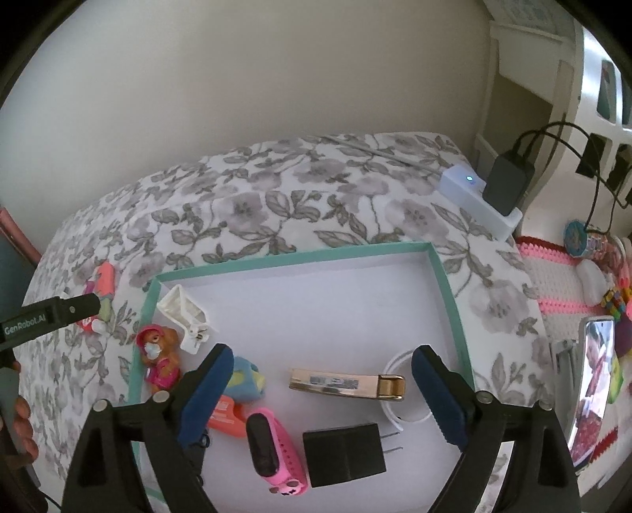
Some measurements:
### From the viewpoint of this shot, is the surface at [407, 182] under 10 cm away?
no

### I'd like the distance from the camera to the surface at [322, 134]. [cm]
41.3 cm

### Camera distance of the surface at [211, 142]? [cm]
41.8 cm

